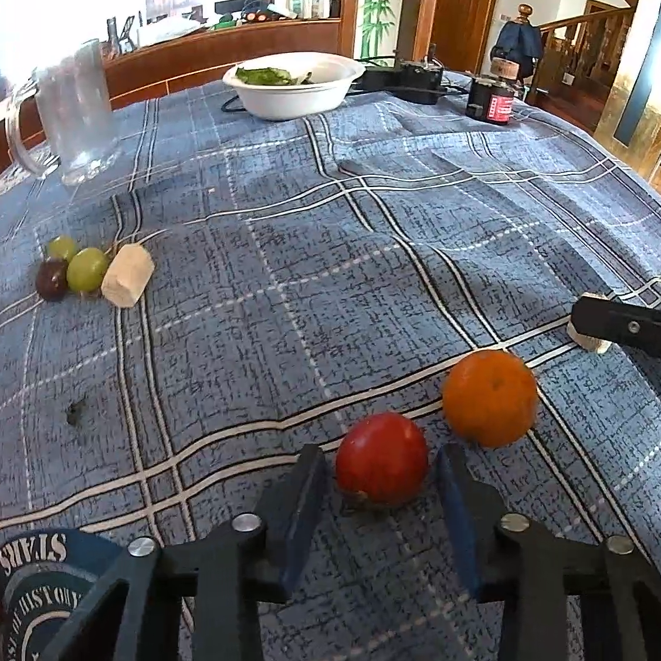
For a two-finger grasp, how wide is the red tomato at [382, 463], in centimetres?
About 2.9 centimetres.
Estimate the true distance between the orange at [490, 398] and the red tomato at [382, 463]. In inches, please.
About 1.7 inches.
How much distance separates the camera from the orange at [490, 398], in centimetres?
About 11.7 centimetres.
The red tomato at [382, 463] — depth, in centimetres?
About 10.4 centimetres.
